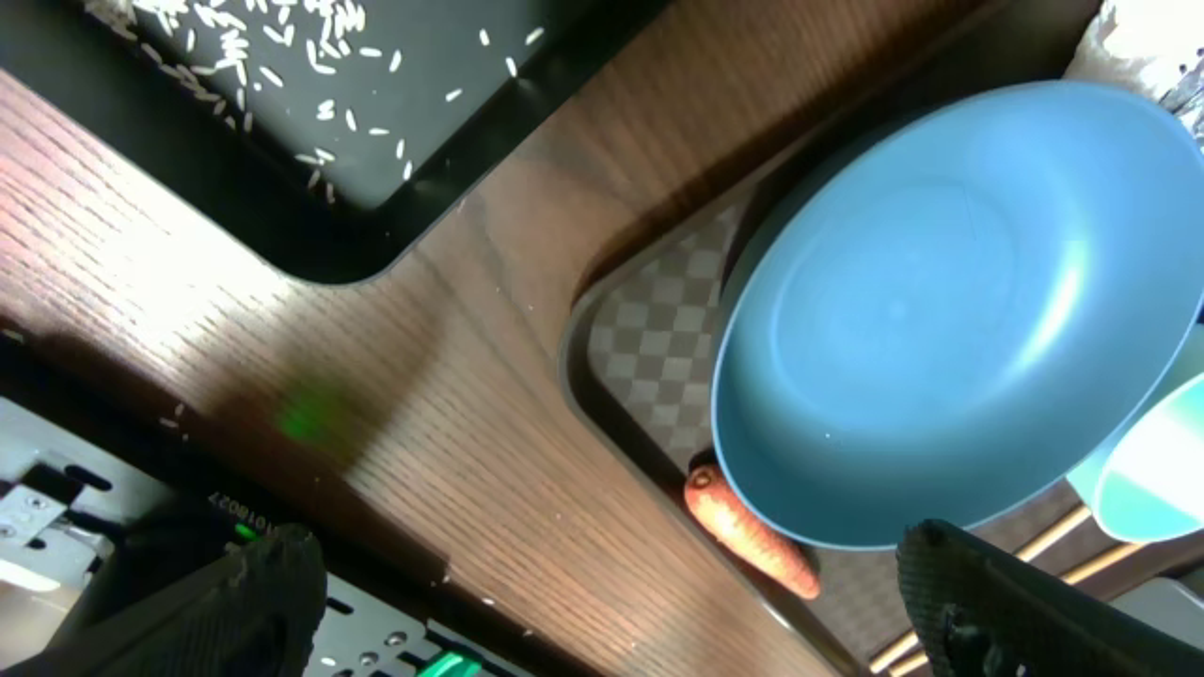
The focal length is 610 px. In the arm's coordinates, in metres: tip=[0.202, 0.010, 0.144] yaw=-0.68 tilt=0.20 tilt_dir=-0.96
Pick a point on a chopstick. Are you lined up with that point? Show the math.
Chopstick: pixel (1060, 529)
Where the gripper would land: (524, 227)
Offset right in the picture ≈ 0.321 m
Offset up in the picture ≈ -0.210 m
Picture right, in the arm's axes = (cos(yaw), sin(yaw)) = (cos(-0.68), sin(-0.68)) = (0.778, -0.629)
Picture up, in the arm's axes = (-sin(yaw), cos(yaw)) = (0.629, 0.778)
Move = offset right · picture right + offset up · picture up = 0.321 · (0.778, -0.629) + (-0.210) · (0.629, 0.778) = (0.118, -0.365) m
New position = tip + move = (0.202, 0.010) + (0.118, -0.365) = (0.320, -0.355) m
Length of the move = √(0.118² + (-0.365)²) = 0.384 m
Lined up (within 0.02 m)? 0.384 ≥ 0.02, so no
